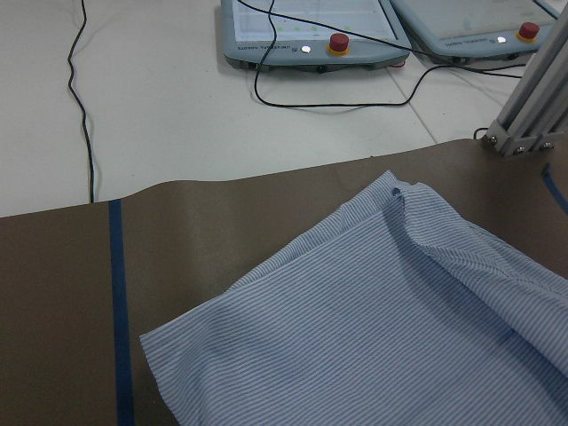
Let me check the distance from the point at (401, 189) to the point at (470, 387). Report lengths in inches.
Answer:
about 6.5 in
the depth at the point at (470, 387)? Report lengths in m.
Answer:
about 0.276 m
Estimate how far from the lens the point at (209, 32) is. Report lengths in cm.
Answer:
about 69.4 cm
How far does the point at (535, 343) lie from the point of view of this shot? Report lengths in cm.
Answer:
about 29.2 cm
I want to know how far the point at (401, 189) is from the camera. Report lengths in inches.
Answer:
about 14.3 in
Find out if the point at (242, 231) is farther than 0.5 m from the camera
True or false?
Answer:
false
